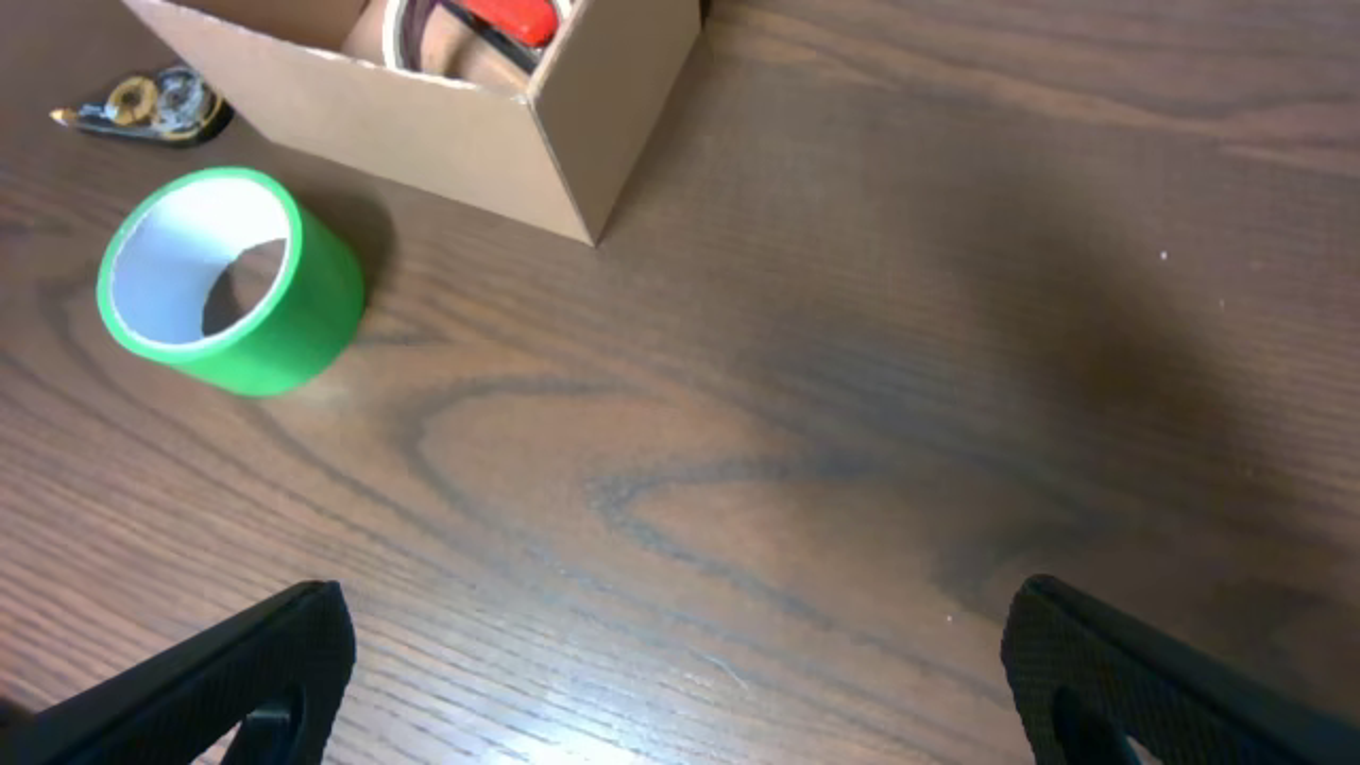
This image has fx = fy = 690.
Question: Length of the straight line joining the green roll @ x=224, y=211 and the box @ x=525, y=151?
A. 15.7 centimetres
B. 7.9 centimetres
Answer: A

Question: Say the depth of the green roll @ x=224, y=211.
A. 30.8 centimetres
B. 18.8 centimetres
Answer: A

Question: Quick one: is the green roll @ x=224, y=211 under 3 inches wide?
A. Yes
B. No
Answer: B

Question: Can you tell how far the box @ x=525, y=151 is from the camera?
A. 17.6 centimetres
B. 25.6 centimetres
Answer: B

